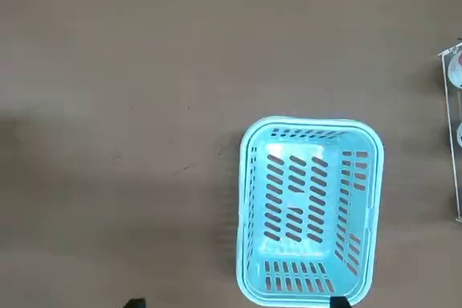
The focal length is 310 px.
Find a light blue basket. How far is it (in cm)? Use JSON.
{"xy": [311, 172], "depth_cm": 58.2}
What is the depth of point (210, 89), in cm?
56.5
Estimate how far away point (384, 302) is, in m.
0.619
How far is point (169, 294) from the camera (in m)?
0.608
